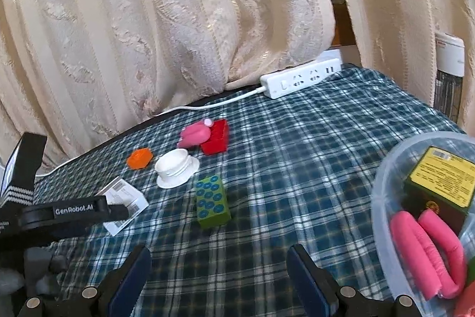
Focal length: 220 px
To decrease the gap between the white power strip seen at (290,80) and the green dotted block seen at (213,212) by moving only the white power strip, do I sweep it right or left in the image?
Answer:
Left.
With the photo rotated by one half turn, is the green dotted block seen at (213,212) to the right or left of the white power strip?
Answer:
Right.
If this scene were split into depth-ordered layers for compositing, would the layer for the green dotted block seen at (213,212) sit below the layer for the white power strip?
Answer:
No.
